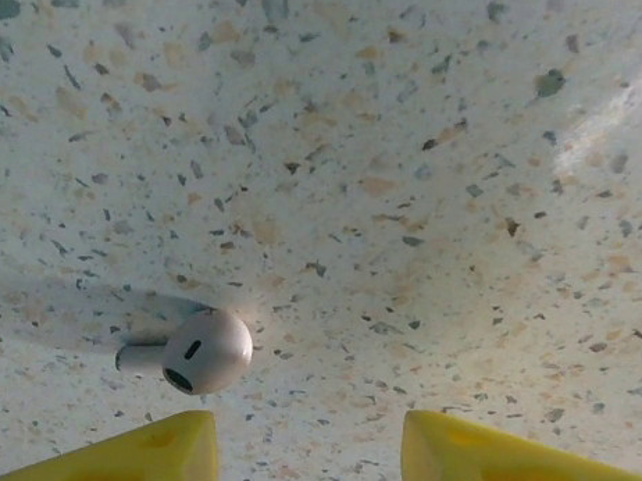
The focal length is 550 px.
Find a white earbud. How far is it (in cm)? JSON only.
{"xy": [204, 356], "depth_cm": 9.9}
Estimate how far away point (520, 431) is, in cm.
11.4
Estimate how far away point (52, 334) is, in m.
0.117
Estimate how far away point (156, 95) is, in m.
0.079
